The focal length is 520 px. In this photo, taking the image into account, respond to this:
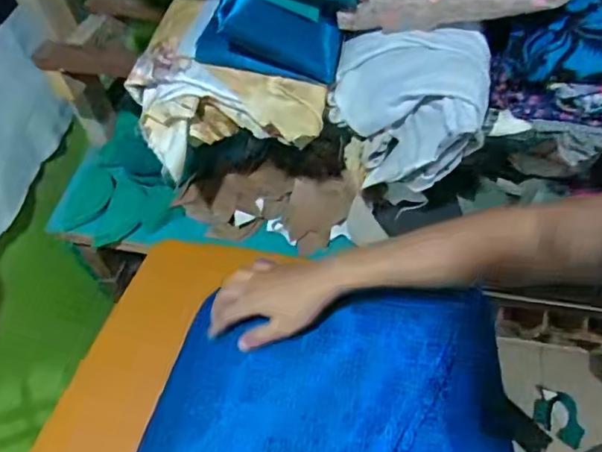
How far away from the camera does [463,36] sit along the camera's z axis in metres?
0.590

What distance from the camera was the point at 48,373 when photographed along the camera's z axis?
3.471ft

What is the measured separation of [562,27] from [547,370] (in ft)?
3.238

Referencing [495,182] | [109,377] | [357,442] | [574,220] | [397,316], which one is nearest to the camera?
[574,220]

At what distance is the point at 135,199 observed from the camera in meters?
0.899

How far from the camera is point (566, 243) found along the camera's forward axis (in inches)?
15.85

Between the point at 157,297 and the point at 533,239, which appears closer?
the point at 533,239

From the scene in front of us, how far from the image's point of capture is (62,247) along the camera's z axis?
3.597 ft

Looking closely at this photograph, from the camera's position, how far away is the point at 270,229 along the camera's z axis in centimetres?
87.1

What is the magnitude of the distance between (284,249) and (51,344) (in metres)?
0.556

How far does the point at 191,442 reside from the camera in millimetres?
488

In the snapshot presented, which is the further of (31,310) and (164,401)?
(31,310)

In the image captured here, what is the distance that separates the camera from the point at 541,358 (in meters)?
1.288

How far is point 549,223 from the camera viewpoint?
0.402m

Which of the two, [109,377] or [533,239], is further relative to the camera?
[109,377]

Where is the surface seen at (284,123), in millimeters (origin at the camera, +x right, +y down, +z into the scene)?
(-18, -121, 617)

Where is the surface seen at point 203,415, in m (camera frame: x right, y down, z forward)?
(-0.092, 0.180, 0.501)

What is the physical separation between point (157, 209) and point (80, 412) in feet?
1.062

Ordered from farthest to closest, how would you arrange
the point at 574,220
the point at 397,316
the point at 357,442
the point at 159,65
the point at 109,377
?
1. the point at 109,377
2. the point at 159,65
3. the point at 397,316
4. the point at 357,442
5. the point at 574,220

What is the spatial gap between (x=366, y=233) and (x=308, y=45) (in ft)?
1.086

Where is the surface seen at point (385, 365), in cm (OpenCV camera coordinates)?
(8.6, 14.1, 52.7)

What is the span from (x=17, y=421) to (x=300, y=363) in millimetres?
755

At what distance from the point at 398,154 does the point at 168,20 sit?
0.340m
